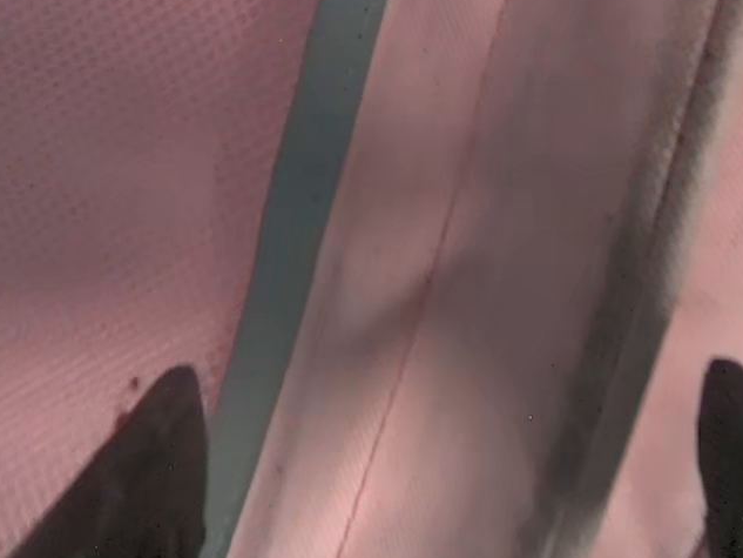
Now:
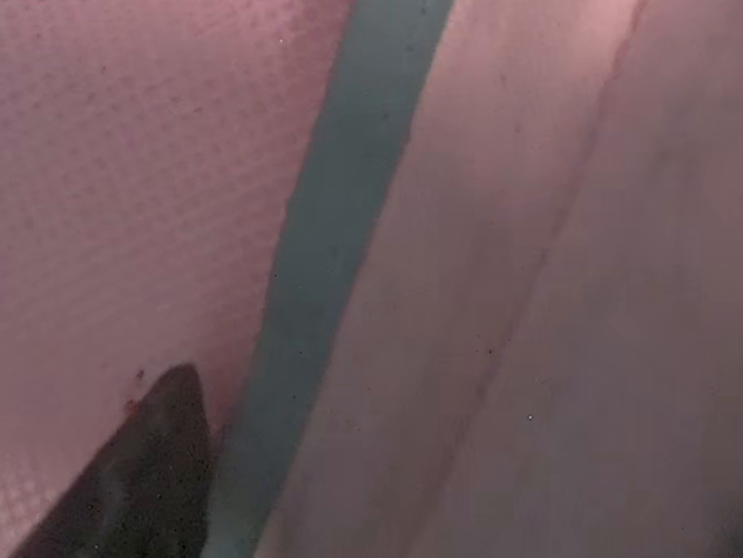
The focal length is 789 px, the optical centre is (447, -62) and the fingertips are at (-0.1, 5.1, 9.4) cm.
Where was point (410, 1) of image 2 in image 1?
[358, 5]
